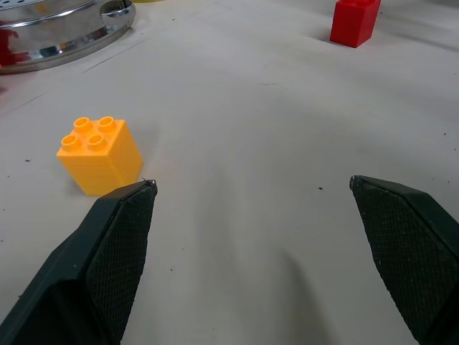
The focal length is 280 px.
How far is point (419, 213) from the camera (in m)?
0.068
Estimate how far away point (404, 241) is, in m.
0.072
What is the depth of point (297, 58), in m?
0.279
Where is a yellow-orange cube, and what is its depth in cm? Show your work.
Location: (100, 154)
Edges: (66, 169), (132, 138)
Size in pixels = sqrt((132 - 66)^2 + (169 - 138)^2) = 73 px
Physical size: about 4.1 cm
Depth = focal length * physical size / size in pixels = 280 * 4.1 / 73 = 15.7 cm
